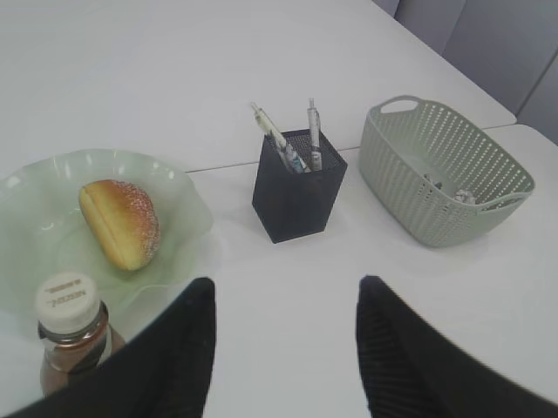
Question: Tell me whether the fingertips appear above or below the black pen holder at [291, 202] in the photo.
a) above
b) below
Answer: b)

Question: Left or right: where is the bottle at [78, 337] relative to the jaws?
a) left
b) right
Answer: a)

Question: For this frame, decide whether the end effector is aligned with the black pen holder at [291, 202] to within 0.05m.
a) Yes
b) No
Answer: b)

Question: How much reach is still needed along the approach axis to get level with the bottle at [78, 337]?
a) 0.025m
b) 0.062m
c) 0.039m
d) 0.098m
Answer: d)

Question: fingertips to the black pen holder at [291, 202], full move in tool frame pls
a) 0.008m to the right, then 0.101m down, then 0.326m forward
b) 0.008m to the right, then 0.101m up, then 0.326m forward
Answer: a)

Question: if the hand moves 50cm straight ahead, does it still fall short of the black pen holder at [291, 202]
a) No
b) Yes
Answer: a)

